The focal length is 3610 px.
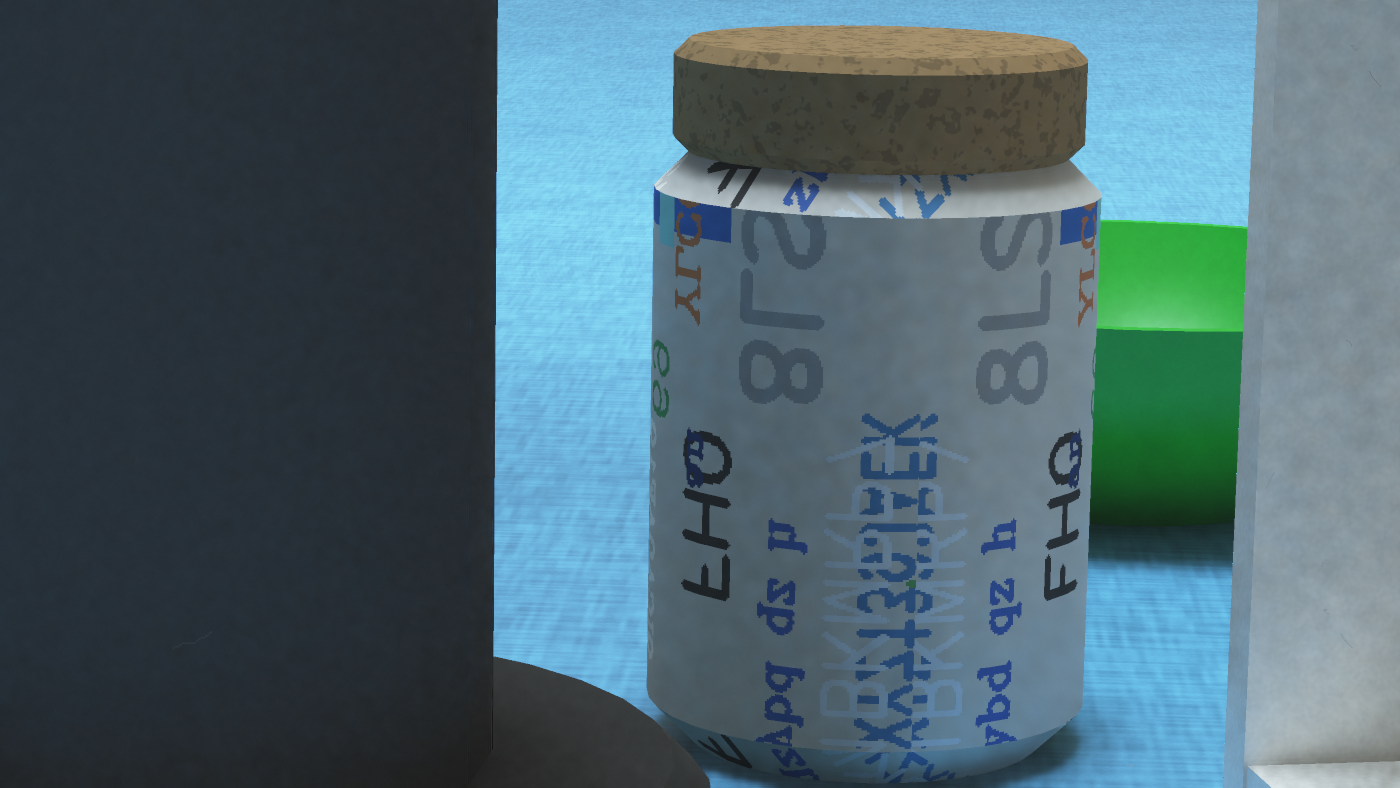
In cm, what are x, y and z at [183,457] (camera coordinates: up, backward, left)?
(-0.6, -32.7, 4.7)

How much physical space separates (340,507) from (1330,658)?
0.565 ft

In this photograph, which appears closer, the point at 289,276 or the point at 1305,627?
the point at 289,276

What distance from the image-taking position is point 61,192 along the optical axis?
1.056 feet

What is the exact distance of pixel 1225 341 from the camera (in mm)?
596

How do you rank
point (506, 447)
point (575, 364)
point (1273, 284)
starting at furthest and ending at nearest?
point (575, 364), point (506, 447), point (1273, 284)

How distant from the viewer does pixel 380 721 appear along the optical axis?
0.340 m

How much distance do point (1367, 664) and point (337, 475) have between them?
177 mm

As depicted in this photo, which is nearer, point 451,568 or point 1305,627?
point 451,568

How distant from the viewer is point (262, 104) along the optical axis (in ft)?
1.060

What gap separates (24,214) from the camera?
1.062 ft

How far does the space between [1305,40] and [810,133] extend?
6.4 cm

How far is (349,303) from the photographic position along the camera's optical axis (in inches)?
13.03

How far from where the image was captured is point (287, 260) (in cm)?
32.7

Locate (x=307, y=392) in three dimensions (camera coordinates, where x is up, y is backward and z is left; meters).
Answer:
(0.000, -0.330, 0.036)

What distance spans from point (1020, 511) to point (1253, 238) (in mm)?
48

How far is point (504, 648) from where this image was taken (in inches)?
21.52

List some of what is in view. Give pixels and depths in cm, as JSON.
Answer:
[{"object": "jar", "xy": [872, 400], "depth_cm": 46.4}]
